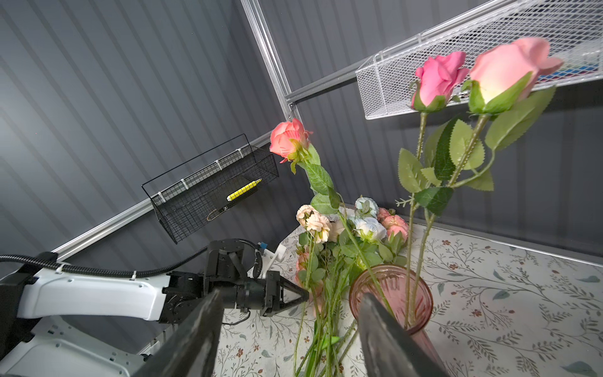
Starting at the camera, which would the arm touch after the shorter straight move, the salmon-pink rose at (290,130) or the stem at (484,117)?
the stem
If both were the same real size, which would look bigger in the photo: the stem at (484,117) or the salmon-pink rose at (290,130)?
the stem
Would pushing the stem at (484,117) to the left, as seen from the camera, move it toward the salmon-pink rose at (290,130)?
yes
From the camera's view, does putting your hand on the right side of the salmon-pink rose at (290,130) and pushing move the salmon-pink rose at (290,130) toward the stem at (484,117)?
no
